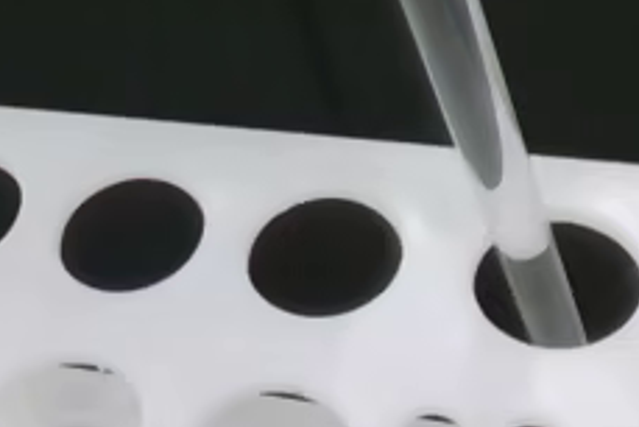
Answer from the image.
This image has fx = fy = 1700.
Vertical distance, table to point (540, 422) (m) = 0.083
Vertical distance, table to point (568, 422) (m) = 0.083
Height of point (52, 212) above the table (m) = 0.086
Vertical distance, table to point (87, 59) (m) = 0.000
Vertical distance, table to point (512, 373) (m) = 0.084
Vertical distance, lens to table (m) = 0.284
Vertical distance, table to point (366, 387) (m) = 0.084
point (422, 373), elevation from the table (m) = 0.084
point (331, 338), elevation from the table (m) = 0.084
